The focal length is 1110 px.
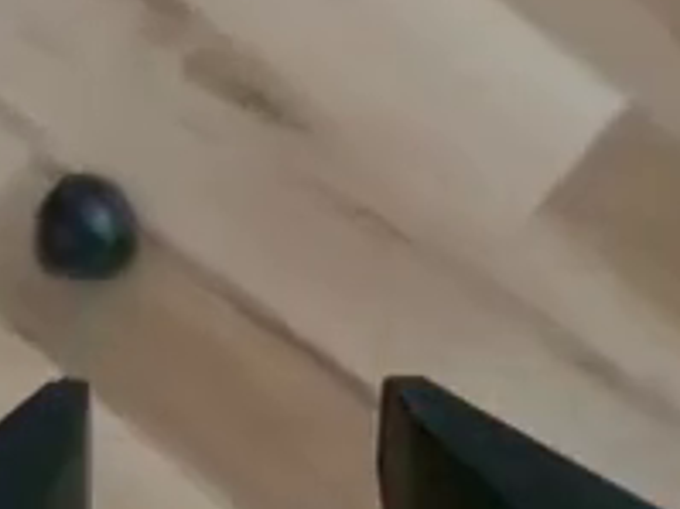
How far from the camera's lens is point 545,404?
0.275 m

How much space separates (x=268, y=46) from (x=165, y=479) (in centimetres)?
10.9

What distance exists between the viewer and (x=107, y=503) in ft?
0.892

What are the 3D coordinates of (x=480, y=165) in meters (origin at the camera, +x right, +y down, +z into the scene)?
(0.031, -0.021, 0.271)

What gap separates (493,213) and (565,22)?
47 mm

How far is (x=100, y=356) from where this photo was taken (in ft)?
0.884

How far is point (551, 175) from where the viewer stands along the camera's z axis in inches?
10.71

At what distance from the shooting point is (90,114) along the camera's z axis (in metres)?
0.265

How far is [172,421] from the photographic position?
0.890 feet

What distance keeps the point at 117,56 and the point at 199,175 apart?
35 mm

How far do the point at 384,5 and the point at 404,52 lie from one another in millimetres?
12

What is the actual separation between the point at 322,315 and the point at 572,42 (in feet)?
0.283

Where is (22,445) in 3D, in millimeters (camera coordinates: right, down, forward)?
(-26, 15, 86)

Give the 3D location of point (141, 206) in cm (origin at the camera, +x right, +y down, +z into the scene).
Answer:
(-4.9, -1.2, 26.7)

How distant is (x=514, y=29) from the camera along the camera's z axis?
269mm

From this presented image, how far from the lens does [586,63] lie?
0.888ft

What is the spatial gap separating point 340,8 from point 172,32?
4.0 centimetres

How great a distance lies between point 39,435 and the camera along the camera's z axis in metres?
0.088
